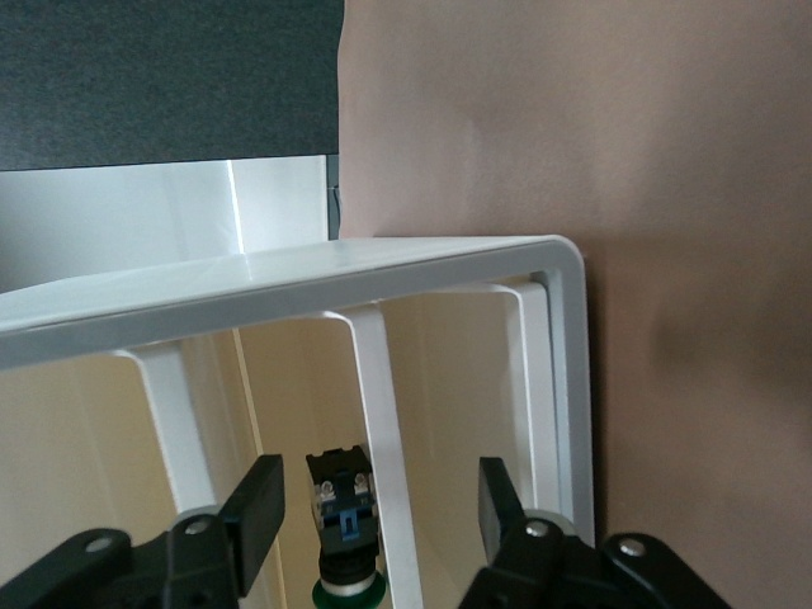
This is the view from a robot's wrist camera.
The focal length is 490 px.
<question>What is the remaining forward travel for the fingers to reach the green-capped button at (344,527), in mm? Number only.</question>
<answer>71</answer>
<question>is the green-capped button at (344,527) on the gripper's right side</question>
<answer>nope</answer>
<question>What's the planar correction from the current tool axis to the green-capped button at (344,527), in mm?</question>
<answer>left: 22 and down: 50</answer>
